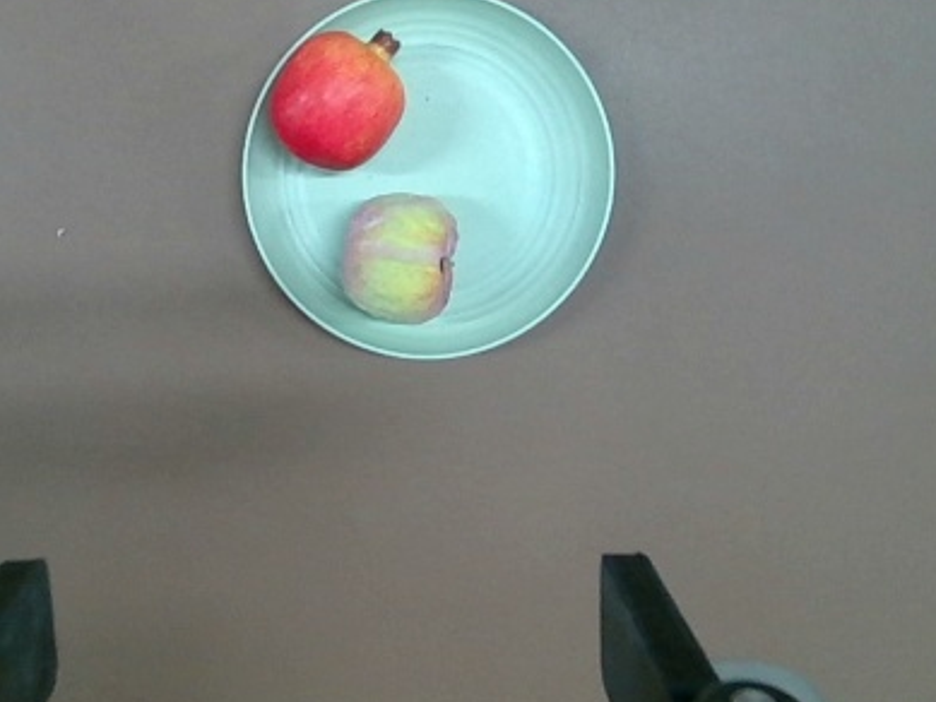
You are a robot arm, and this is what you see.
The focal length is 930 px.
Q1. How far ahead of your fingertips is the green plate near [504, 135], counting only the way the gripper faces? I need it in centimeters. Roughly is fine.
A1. About 43 cm along the axis.

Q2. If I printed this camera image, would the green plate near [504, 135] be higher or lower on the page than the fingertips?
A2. The green plate near [504, 135] is higher in the camera image.

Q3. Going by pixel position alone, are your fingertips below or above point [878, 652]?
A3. The fingertips appear above point [878, 652] in the image.

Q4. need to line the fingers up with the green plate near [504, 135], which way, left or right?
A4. Right, judging by the image.

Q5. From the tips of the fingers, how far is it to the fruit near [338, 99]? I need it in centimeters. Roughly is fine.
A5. The gap is 38 cm.

